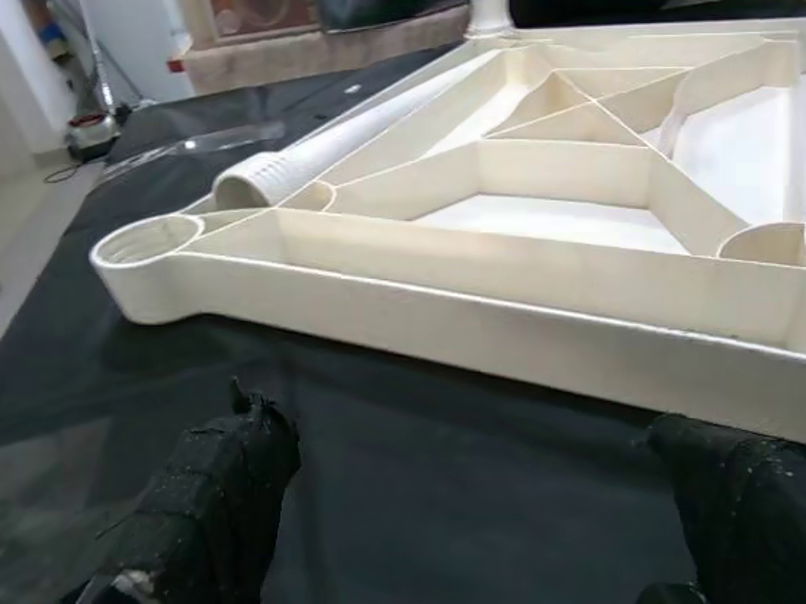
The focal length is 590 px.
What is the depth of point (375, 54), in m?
1.006
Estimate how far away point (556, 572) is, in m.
0.162
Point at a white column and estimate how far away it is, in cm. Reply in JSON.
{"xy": [484, 22], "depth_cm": 57.4}
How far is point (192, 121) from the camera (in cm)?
60.7
